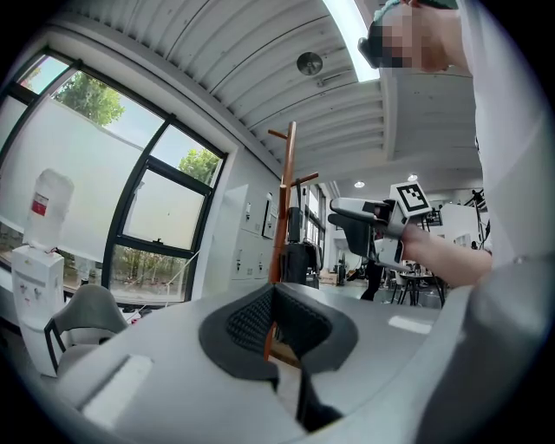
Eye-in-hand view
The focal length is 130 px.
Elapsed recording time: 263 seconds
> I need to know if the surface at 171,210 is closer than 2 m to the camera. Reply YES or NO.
YES
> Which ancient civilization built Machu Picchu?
The Inca
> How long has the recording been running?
263 seconds
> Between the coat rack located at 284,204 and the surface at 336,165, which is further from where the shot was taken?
the surface at 336,165
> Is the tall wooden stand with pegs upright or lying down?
It is standing upright.
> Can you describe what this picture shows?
A fisheye view of a bright indoor workspace with large windows, a gray chair, a wooden stand, and a person at the right holding a device with a black-and-white marker on it, with dark gripper jaws in the foreground.
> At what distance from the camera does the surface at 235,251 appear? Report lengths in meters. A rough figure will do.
1.1 m
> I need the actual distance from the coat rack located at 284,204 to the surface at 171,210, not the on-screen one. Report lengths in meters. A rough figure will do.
1.5 m
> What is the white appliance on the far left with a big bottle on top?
A water dispenser
